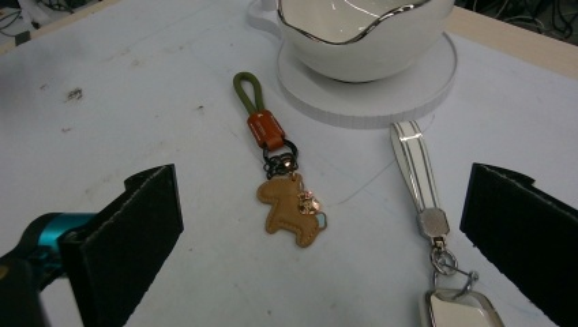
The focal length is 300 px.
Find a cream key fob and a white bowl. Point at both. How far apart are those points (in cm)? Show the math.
Cream key fob: at (466, 311), depth ≈ 15.0 cm
White bowl: at (360, 38), depth ≈ 19.2 cm
Difference in the image plane ≈ 16.3 cm
Depth difference = 19.2 − 15.0 = 4.2 cm
Straight-line distance = √(difference in the image plane² + depth difference²) = √(16.3² + 4.2²) = 16.8 cm
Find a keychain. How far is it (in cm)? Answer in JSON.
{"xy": [296, 215], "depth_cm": 20.2}
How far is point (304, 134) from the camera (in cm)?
25.0
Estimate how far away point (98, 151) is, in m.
0.267
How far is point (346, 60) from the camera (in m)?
0.213
